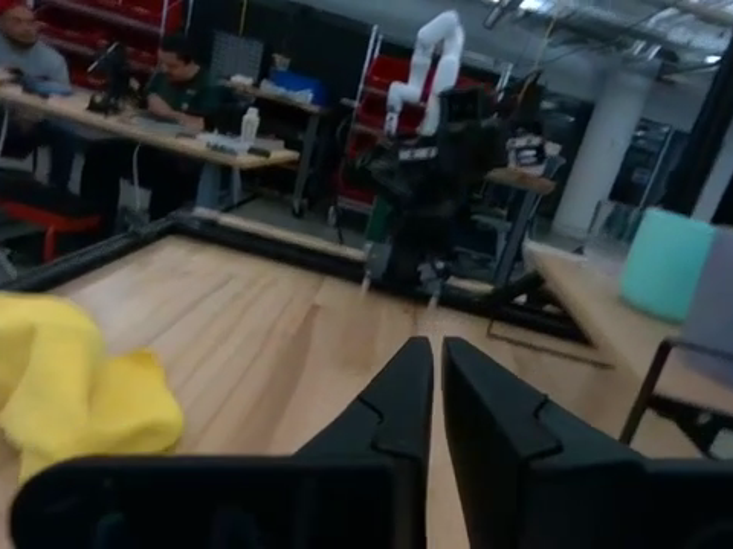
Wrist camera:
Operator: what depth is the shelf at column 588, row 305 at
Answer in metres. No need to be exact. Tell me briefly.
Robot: Estimated at 0.4 m.
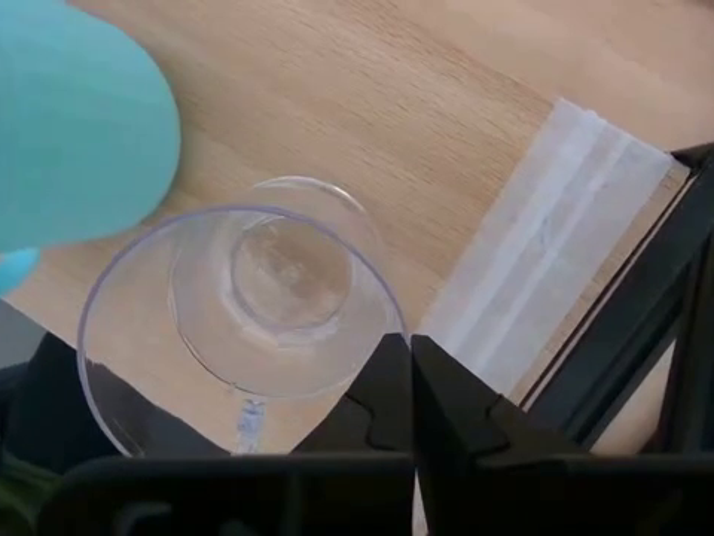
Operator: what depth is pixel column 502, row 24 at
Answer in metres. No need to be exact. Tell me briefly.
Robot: Estimated at 0.3 m.
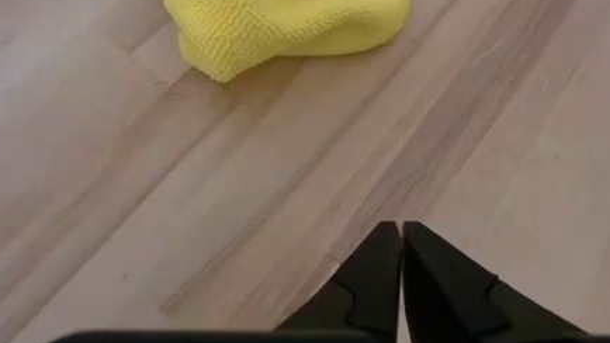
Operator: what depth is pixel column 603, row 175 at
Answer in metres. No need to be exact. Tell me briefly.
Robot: Estimated at 0.2 m.
